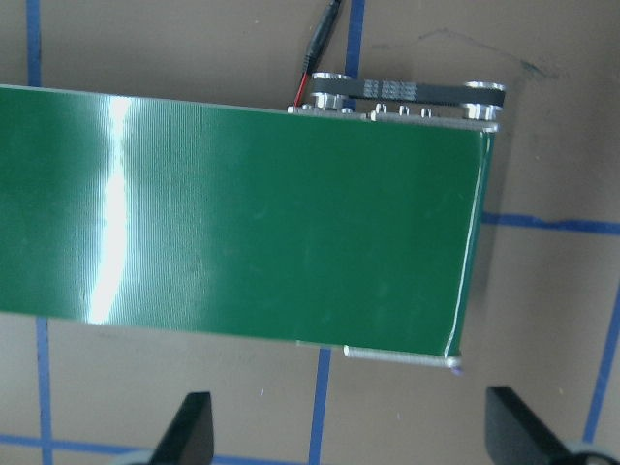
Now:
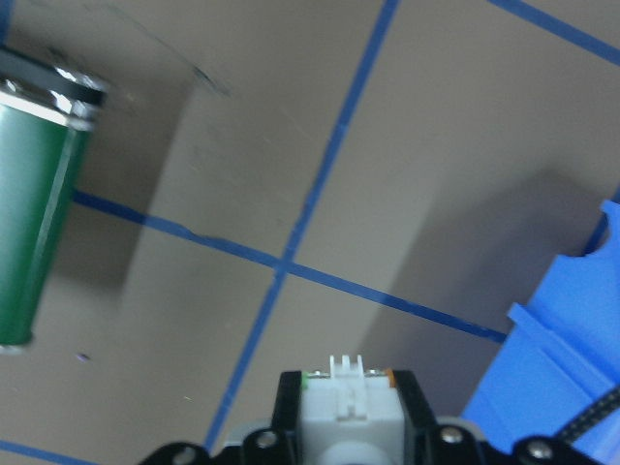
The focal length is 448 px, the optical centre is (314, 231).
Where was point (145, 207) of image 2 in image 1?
[497, 207]
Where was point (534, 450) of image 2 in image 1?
on the gripper
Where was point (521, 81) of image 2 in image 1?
out of view
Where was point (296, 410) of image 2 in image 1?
on the gripper
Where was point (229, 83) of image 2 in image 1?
[557, 67]
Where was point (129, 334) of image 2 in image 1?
[495, 338]
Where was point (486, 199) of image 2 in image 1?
out of view
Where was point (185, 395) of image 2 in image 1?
[558, 390]
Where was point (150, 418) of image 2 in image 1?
hidden
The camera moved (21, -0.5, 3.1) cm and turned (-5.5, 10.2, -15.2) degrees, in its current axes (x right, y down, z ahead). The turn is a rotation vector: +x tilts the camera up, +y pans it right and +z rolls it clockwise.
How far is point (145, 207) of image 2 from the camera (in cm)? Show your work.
Same point in image 1: (497, 207)
Lens distortion: small
Corrected for the turn = (497, 207) rotated by (5.5, -10.2, 15.2) degrees = (416, 203)
Disparity in x = 416 - 145 = 271 px
Pixels from centre = 416 - 314 = 102 px
Depth = (focal length * move right - pixels from centre * move ahead) / disparity = (448 * 21 - 102 * 3.1) / 271 = (9408 - 316.2) / 271 = 9091.8 / 271 = 33.5 cm
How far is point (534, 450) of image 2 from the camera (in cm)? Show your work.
Same point in image 1: it moves with the camera, so can't triangulate
Depth by eye ≈ 10.5 cm
